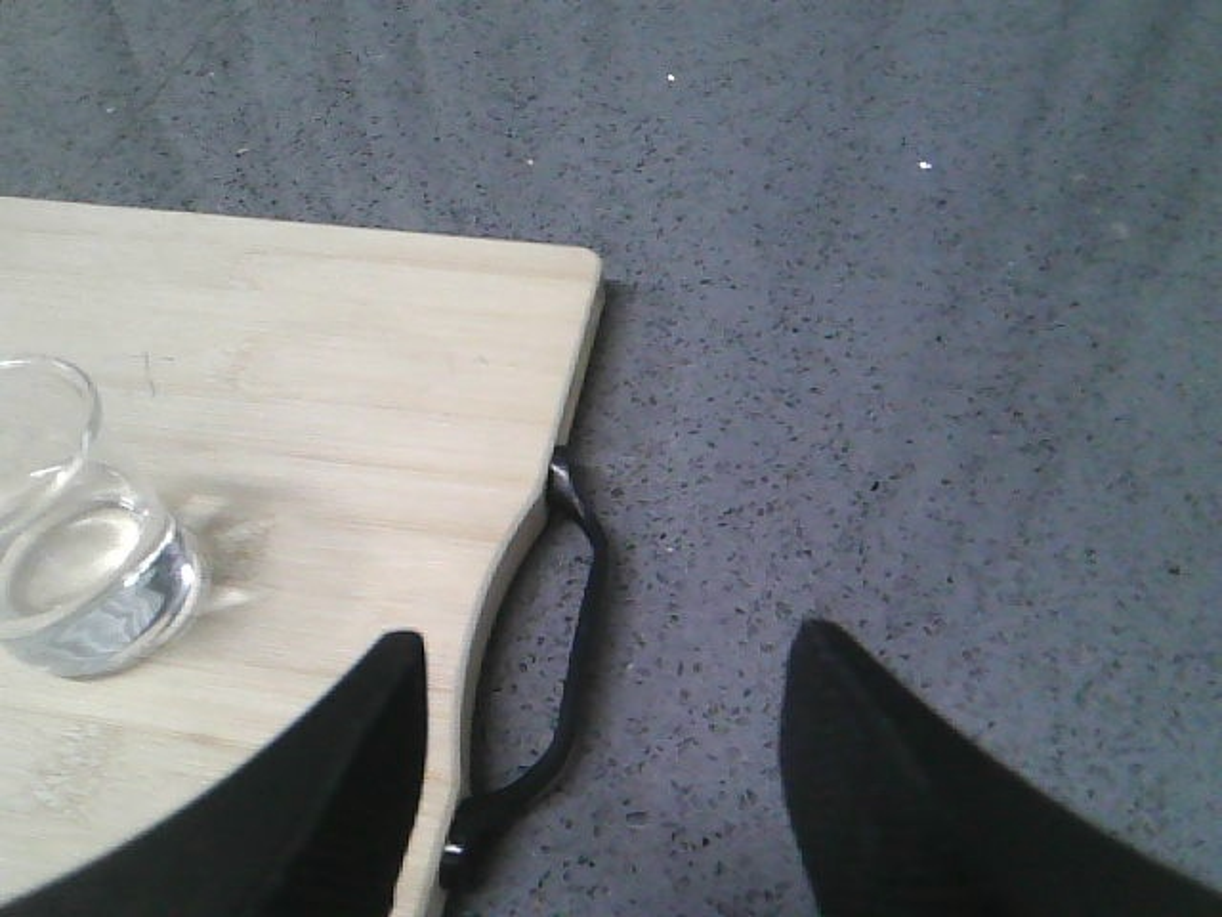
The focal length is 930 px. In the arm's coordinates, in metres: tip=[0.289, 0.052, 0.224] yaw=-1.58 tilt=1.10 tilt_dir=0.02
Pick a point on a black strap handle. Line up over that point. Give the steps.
Black strap handle: pixel (485, 816)
Going straight down, the gripper lands: below the image
Gap right in the image ≈ -0.035 m
Gap up in the image ≈ 0.020 m
Image right, in the arm's axes = (cos(yaw), sin(yaw)) = (cos(-1.58), sin(-1.58)) = (-0.009, -1.000)
Image up, in the arm's axes = (-sin(yaw), cos(yaw)) = (1.000, -0.009)
Move = gap right × image right + gap up × image up = -0.035 × (-0.009, -1.000) + 0.020 × (1.000, -0.009) = (0.020, 0.035) m
Goal = tip + move = (0.289, 0.052) + (0.020, 0.035) = (0.309, 0.087) m
Distance to move = √(0.020² + 0.035²) = 0.040 m
Lined up to begin with (within 0.02 m)? 0.040 ≥ 0.02, so no
